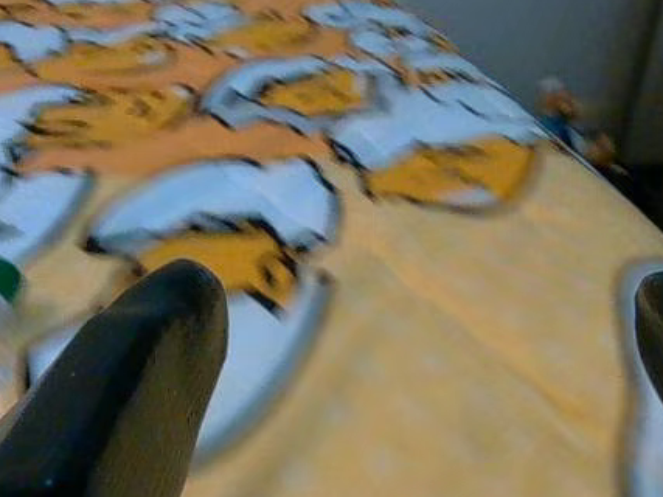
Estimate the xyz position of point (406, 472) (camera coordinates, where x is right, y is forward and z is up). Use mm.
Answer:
(27, 229, -81)

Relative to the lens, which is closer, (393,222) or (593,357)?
(593,357)

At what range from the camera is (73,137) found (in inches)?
19.40

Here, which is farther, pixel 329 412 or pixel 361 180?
pixel 361 180

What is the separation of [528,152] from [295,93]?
0.728ft

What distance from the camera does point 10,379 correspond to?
26.5 cm

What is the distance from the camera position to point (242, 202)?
0.391 m

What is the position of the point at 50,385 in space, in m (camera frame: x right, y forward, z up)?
(-0.029, 0.069, -0.014)

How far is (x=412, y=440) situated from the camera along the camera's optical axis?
0.240 metres

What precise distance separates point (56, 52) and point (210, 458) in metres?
0.616

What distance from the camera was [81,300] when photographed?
0.313m

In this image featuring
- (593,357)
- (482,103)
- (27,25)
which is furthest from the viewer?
(27,25)

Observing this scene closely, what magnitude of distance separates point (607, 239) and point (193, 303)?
1.034ft

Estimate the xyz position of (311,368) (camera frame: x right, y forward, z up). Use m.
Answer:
(-0.008, 0.268, -0.050)

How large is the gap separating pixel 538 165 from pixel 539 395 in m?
0.211

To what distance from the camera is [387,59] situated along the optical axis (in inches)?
25.23

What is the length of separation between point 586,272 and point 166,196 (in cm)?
25.2

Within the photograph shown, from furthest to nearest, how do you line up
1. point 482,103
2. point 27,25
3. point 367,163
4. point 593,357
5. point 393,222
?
point 27,25, point 482,103, point 367,163, point 393,222, point 593,357

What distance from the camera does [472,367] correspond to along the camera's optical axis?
0.881 ft

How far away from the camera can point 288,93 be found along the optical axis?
0.562m

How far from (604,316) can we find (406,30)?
1.803ft

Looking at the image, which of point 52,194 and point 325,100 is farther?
point 325,100

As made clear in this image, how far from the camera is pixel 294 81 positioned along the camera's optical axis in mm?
593
